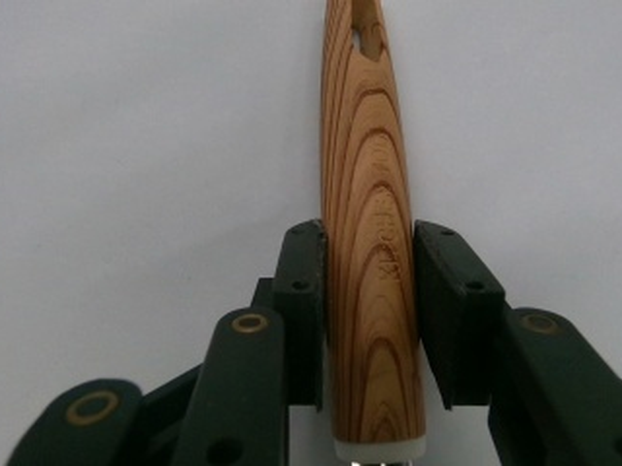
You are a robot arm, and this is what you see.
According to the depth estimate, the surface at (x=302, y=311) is 2.8 inches from the camera.
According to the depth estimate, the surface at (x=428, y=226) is 3.6 inches from the camera.
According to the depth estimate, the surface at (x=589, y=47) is 4.8 inches from the camera.
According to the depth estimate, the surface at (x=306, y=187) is 4.5 inches from the camera.
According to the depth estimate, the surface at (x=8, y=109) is 4.9 inches from the camera.
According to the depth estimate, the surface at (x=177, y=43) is 5.0 inches from the camera.
